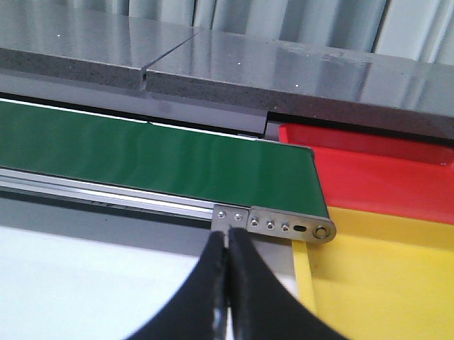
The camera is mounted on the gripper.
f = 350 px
The green conveyor belt at (47, 141) lies, in relation to the yellow tray at (379, 282), on the left side of it in the image.
Vertical direction in the photo, the green conveyor belt at (47, 141) to the yellow tray at (379, 282): down.
